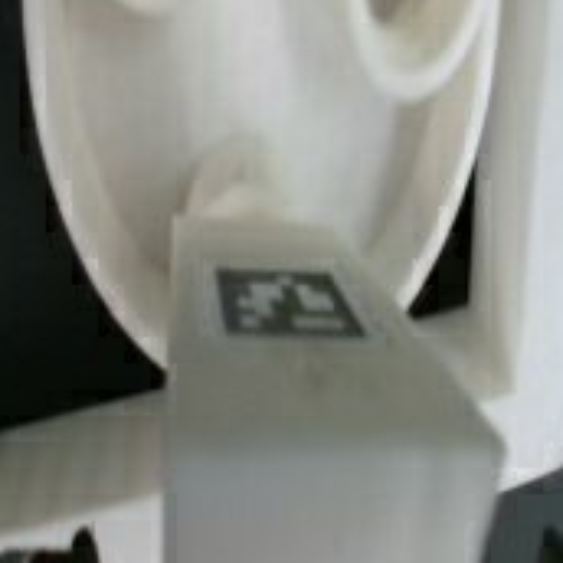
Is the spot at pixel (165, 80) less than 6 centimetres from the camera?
No.
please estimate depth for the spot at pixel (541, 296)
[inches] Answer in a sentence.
The estimated depth of the spot at pixel (541, 296) from the camera is 5.5 inches.
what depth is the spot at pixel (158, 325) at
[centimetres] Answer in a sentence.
The spot at pixel (158, 325) lies at roughly 13.6 centimetres from the camera.
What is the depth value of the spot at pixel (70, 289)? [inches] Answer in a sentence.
Relative to the camera, the spot at pixel (70, 289) sits at a depth of 6.0 inches.
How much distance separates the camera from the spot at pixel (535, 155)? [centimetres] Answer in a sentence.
Seen from the camera, the spot at pixel (535, 155) lies at a depth of 12.9 centimetres.
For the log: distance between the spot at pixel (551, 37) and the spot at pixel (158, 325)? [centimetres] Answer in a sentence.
The distance separating the spot at pixel (551, 37) and the spot at pixel (158, 325) is roughly 10.4 centimetres.
